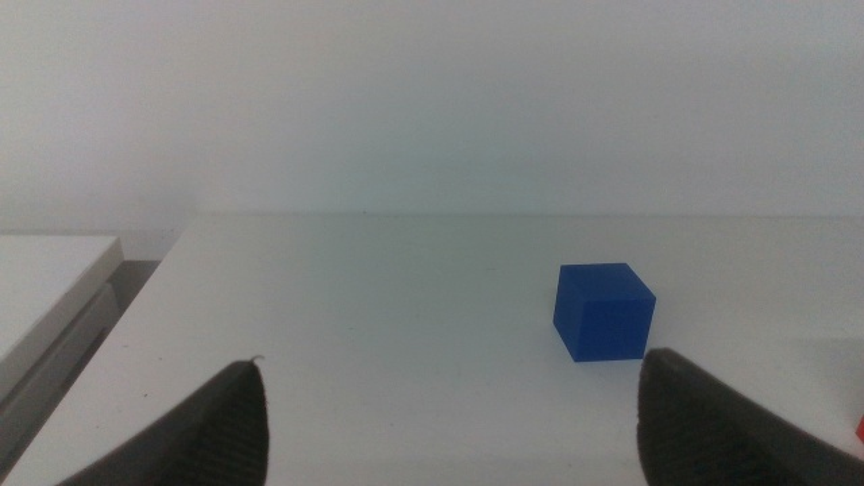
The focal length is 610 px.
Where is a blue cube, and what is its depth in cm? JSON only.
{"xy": [604, 311], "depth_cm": 41.2}
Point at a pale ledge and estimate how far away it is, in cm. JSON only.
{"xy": [56, 292], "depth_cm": 49.8}
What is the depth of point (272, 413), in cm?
37.9
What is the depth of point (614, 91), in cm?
59.7
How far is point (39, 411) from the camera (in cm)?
44.4
